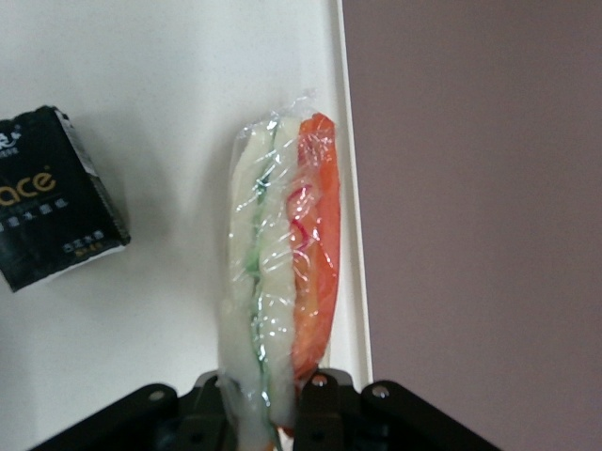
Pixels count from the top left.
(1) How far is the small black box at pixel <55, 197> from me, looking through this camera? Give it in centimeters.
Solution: Roughly 16.5 cm.
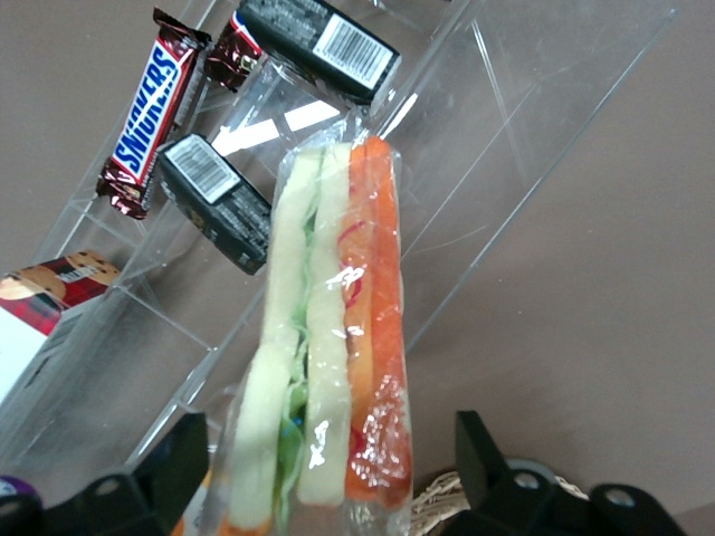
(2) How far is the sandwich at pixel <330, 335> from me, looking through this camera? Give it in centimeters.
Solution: Roughly 13.9 cm.
